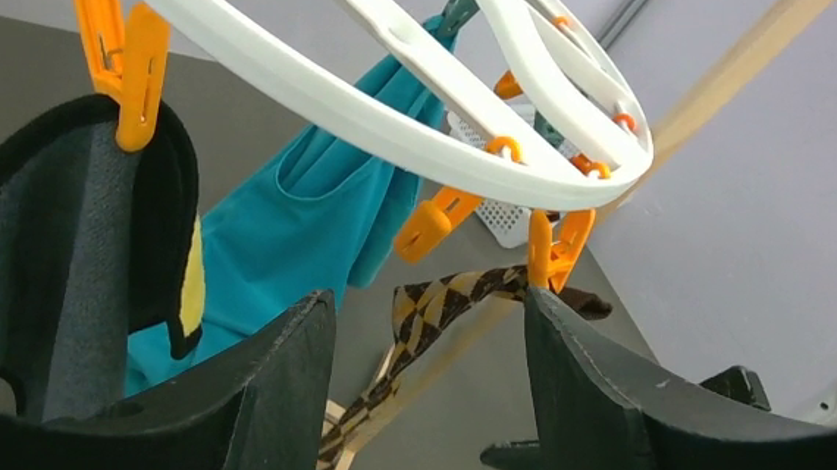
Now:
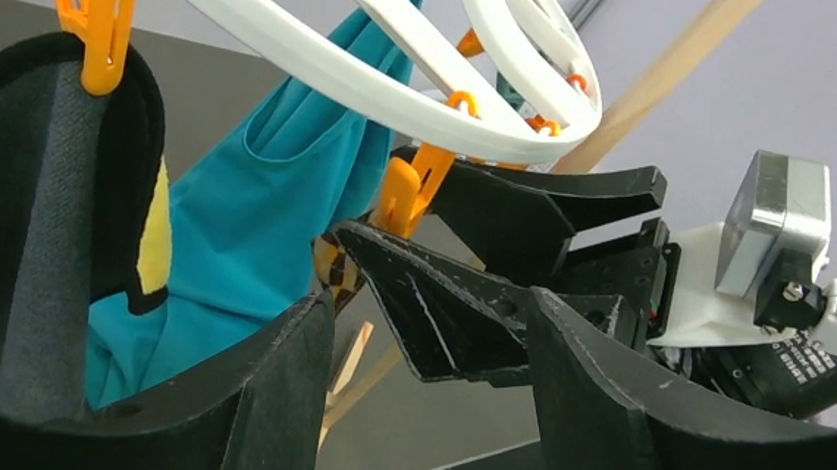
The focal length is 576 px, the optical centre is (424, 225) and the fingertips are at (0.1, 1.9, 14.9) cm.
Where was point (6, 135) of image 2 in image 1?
[44, 196]
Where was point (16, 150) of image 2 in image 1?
[54, 209]
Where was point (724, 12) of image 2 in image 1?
[751, 54]
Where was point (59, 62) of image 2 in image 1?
[93, 124]
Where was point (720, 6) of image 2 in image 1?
[747, 48]
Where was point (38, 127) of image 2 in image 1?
[75, 186]
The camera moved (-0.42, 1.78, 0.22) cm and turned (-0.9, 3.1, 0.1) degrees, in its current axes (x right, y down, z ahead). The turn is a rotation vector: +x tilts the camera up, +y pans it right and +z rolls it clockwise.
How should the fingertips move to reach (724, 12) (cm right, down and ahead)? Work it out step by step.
In image 1: (751, 54)
Lens distortion: small
Without the rotation = (751, 54) rotated by (0.9, -3.1, -0.1) degrees = (712, 49)
Parallax in y = 49 - 12 = 37 px
Pixels from centre = 49 - 225 = -176 px
Depth = (focal length · move down - pixels from centre · move ahead) / parallax = (576 · 1.78 - (-176) · 0.22) / 37 = (1025.28 - (-38.72)) / 37 = 1064 / 37 = 28.8 cm
Right of the camera ≈ 15.2 cm
Down from the camera ≈ -10.8 cm
From the fingertips = (right, down, depth) - fingertips = (15.2, -10.8, 28.8) - (0.1, 1.9, 14.9) = (15.1, -12.7, 13.9) cm
Between the fingers? no
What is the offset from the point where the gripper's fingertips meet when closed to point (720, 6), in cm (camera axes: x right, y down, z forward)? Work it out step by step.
In image 1: (747, 48)
Lens distortion: small
Without the rotation = (747, 48) rotated by (0.9, -3.1, -0.1) degrees = (708, 43)
Parallax in y = 43 - 6 = 37 px
Pixels from centre = 43 - 225 = -182 px
Depth = (focal length · move down - pixels from centre · move ahead) / parallax = (576 · 1.78 - (-182) · 0.22) / 37 = (1025.28 - (-40.04)) / 37 = 1065.32 / 37 = 28.8 cm
Right of the camera ≈ 14.9 cm
Down from the camera ≈ -11.1 cm
From the fingertips = (right, down, depth) - fingertips = (14.9, -11.1, 28.8) - (0.1, 1.9, 14.9) = (14.8, -13.0, 13.9) cm
Between the fingers? no
